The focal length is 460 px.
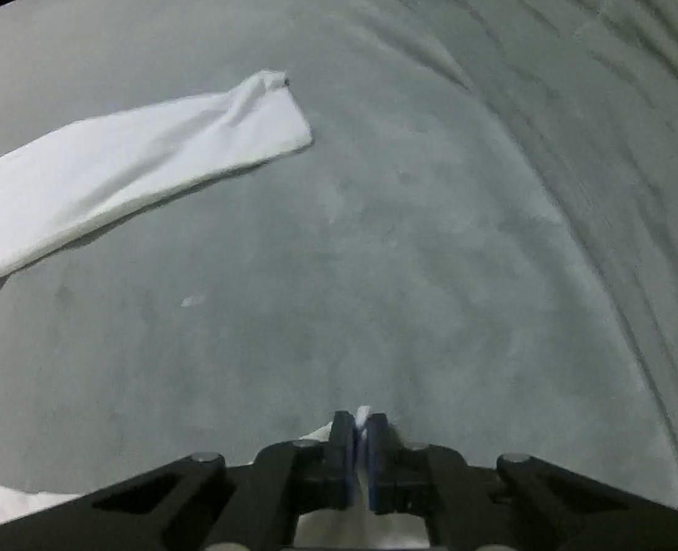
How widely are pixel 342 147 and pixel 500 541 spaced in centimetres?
22.3

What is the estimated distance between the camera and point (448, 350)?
0.171 m

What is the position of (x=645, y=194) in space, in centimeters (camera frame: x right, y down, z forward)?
(16.0, -4.6, 19.9)

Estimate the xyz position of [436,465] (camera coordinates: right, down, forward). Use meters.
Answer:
(0.020, 0.039, 0.087)

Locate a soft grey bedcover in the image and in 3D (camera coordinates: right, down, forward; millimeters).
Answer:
[483, 180], at (77, -52, 236)

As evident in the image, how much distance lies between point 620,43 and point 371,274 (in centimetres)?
23.7

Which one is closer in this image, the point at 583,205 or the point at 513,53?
the point at 583,205

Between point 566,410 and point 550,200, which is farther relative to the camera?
point 550,200

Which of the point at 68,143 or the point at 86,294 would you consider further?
the point at 68,143

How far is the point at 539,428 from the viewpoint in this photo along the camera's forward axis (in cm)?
15.0

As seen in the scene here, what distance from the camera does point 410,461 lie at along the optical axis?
9.6 centimetres

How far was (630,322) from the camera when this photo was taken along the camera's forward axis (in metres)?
0.176

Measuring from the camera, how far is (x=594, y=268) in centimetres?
19.7

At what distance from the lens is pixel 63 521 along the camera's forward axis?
5.6 centimetres

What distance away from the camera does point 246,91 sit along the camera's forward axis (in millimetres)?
280

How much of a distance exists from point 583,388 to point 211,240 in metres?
0.171

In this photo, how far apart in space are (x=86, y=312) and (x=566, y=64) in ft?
1.048

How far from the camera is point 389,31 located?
1.169ft
